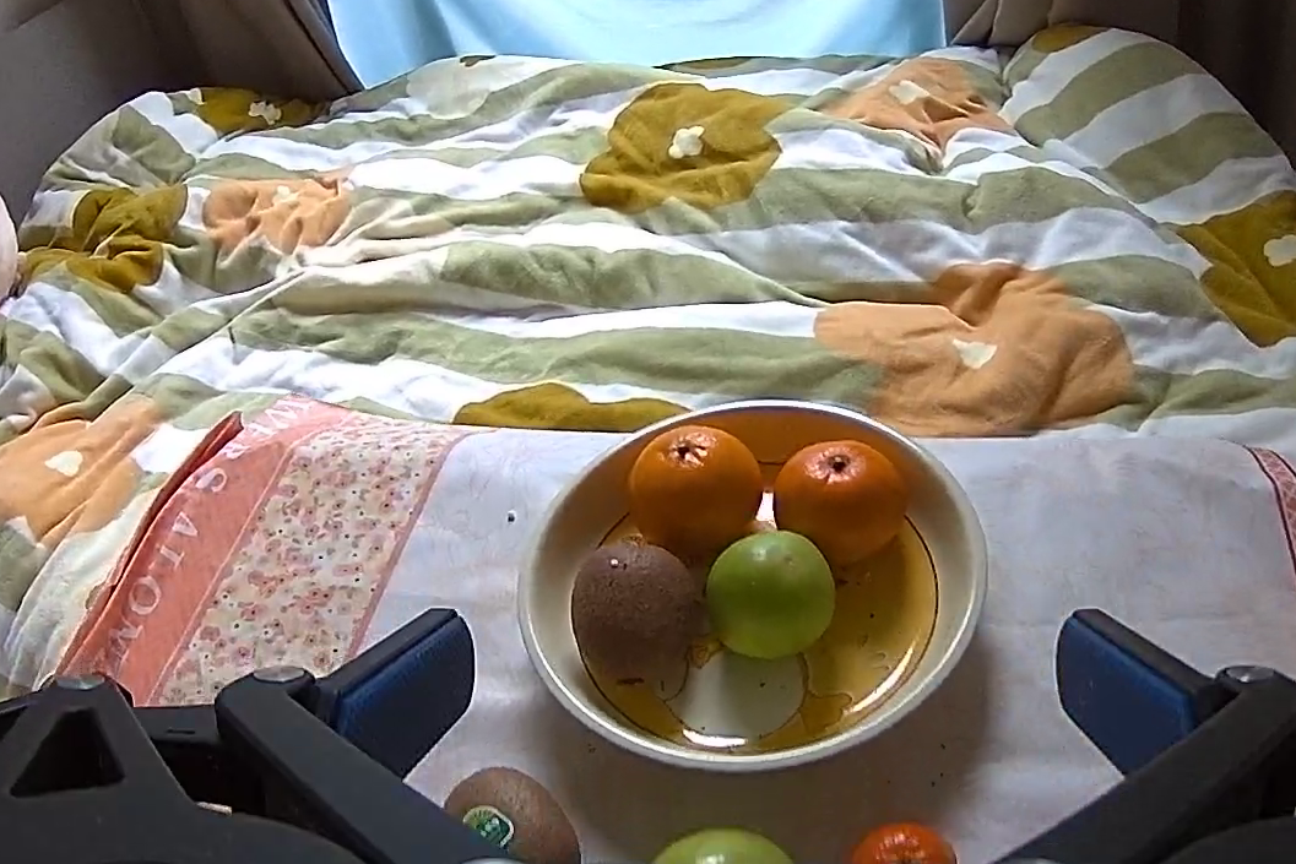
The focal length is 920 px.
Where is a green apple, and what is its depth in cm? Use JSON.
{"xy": [768, 591], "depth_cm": 35.5}
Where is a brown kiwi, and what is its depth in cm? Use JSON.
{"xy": [495, 802], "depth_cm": 30.3}
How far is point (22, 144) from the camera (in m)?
1.09
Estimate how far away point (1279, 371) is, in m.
0.72
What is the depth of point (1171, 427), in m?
0.69
